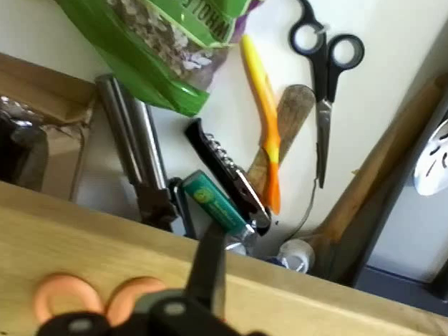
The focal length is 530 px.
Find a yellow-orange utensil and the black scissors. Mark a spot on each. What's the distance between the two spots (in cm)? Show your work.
Yellow-orange utensil: at (259, 81), depth ≈ 42.8 cm
Black scissors: at (329, 66), depth ≈ 42.8 cm
Difference in the image plane ≈ 5.8 cm
Depth difference = 42.8 − 42.8 = 0.0 cm
Total distance = √(difference in the image plane² + depth difference²) = √(5.8² + 0.0²) = 5.8 cm
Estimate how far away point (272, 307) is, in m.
0.320
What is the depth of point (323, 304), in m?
0.318
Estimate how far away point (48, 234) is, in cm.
29.4
